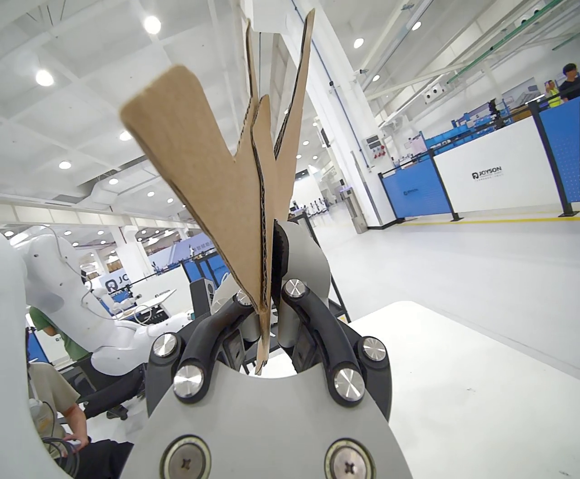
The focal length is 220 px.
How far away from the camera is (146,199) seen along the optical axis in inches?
215.56

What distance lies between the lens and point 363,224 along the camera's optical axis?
437.2cm

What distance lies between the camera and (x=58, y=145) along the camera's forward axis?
335.2 centimetres

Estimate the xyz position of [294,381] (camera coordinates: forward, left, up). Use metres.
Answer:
(0.060, -0.005, -0.042)

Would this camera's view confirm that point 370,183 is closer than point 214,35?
No

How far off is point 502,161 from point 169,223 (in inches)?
245.45

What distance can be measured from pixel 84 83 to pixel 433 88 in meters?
6.083

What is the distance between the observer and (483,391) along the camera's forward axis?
0.338m

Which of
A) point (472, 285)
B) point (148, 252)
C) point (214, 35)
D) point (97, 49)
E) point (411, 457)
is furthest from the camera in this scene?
point (148, 252)

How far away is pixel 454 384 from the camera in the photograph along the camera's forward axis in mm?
376

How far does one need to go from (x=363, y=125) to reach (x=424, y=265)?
2678mm

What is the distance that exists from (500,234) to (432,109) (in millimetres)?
3624

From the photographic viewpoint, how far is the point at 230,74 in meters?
3.653

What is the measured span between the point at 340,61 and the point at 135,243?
18.995 ft

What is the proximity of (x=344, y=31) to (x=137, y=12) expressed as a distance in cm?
353.0

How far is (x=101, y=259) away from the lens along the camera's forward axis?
530.1 cm

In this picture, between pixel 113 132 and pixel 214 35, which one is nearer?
pixel 214 35

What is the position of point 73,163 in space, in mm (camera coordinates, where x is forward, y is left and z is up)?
(3856, 3681, 1265)

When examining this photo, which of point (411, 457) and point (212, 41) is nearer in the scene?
point (411, 457)

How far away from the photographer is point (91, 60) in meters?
2.498

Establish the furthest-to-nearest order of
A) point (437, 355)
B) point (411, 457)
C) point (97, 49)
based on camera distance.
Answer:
point (97, 49) → point (437, 355) → point (411, 457)

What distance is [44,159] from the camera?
3.479 m

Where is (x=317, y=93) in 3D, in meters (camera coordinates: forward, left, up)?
(3.758, -0.742, 2.452)
